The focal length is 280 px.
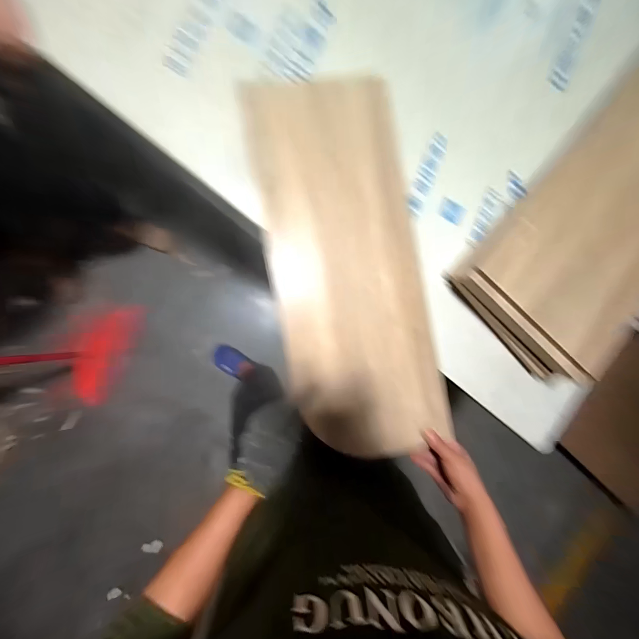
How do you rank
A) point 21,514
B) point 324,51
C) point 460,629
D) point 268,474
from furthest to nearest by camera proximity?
point 21,514, point 324,51, point 268,474, point 460,629

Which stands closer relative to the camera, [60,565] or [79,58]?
[79,58]

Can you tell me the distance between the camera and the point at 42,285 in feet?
3.96

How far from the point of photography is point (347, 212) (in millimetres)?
440

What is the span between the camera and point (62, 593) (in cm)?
124.3

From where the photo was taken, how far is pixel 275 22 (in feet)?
1.43

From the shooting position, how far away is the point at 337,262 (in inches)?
17.42

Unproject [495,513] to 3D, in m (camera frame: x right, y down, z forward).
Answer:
(0.243, 0.266, 0.383)

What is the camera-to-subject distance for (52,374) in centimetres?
113.4

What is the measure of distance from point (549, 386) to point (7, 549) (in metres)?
1.94

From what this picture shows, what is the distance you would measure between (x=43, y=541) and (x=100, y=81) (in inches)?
68.63

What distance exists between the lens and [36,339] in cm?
122.6

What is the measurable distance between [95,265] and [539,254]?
57.19 inches

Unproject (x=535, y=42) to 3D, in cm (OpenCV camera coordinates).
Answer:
(36.9, -47.4, 47.6)

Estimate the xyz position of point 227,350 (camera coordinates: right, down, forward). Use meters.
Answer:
(-0.384, 0.131, 1.169)

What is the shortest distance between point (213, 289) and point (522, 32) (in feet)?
3.81

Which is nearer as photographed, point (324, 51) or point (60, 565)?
point (324, 51)

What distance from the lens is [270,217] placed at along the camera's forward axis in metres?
0.42

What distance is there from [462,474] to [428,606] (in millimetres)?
243

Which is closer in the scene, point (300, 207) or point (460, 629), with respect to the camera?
point (460, 629)

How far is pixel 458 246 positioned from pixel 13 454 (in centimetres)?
166.1

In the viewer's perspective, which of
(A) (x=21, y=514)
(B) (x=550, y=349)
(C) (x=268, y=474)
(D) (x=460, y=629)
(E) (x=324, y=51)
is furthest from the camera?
(A) (x=21, y=514)

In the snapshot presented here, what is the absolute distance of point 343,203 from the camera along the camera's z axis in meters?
0.44
